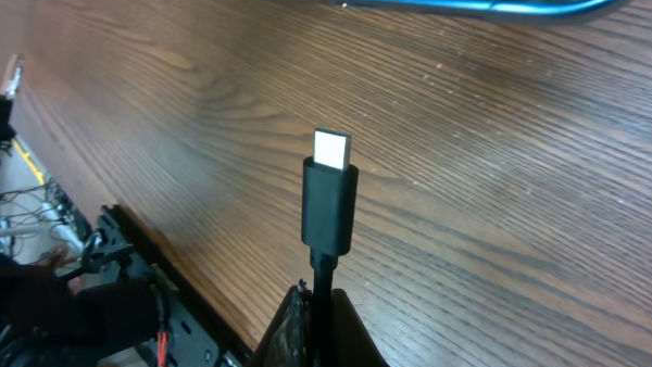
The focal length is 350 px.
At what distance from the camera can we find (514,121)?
0.21 m

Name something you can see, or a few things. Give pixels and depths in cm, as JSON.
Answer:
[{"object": "plug", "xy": [329, 204], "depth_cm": 8.3}]

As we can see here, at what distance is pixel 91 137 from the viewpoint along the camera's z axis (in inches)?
19.07

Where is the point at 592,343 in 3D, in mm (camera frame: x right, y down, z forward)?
(146, 88, 193)

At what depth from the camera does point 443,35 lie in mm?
234

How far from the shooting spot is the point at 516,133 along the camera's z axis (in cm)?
21.2

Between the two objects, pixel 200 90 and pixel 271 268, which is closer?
pixel 271 268

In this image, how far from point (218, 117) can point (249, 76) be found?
0.175ft

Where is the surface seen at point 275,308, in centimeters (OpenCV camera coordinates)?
(-4.4, 11.0, 31.0)

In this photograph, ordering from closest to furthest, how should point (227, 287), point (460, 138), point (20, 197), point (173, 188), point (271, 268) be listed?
point (460, 138) < point (271, 268) < point (227, 287) < point (173, 188) < point (20, 197)

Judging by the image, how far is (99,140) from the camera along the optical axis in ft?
1.55

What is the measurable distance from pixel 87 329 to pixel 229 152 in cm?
18.2

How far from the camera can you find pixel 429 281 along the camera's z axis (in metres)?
0.24

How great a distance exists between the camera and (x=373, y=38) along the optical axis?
26.1 cm

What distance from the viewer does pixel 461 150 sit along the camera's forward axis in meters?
0.23

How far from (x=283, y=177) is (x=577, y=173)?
209 mm

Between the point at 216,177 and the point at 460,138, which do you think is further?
the point at 216,177

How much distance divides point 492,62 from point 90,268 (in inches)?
17.16
